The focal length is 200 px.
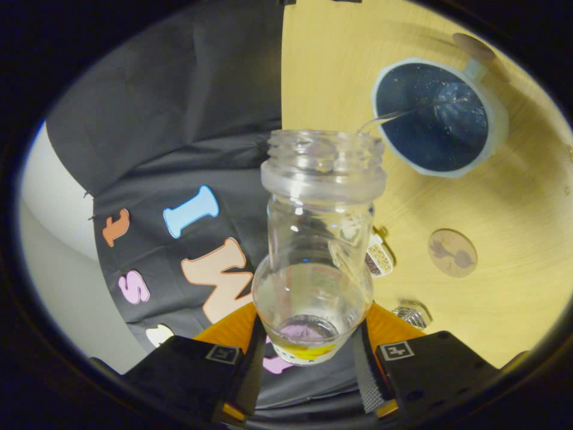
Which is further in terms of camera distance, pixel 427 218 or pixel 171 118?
pixel 171 118

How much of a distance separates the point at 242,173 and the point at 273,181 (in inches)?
33.85

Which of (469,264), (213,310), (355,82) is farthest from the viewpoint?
(213,310)

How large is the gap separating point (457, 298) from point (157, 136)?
4.399 feet

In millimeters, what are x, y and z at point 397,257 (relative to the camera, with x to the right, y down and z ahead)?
(238, 106, 366)

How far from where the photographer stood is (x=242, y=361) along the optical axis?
0.211 feet

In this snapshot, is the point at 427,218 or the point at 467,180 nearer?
the point at 467,180

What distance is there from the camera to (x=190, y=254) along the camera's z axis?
800 millimetres

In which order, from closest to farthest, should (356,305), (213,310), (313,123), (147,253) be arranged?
1. (356,305)
2. (313,123)
3. (213,310)
4. (147,253)

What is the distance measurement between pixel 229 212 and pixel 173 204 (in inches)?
13.18

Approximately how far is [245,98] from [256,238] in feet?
2.532

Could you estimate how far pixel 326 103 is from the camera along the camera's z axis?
308mm

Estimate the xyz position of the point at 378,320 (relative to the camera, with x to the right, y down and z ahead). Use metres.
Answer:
(0.053, 0.072, 0.091)

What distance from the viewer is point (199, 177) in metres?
0.902

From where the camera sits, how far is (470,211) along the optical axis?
14.6cm

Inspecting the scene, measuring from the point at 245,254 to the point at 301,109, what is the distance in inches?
24.99

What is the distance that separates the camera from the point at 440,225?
0.207 meters

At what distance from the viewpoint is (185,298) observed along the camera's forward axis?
74.1cm

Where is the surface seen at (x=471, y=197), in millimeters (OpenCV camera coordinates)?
(195, -25, 138)

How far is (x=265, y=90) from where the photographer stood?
30.55 inches

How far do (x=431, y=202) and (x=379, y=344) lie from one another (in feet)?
0.746

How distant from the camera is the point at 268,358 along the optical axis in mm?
636

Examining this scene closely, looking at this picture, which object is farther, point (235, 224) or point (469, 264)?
point (235, 224)
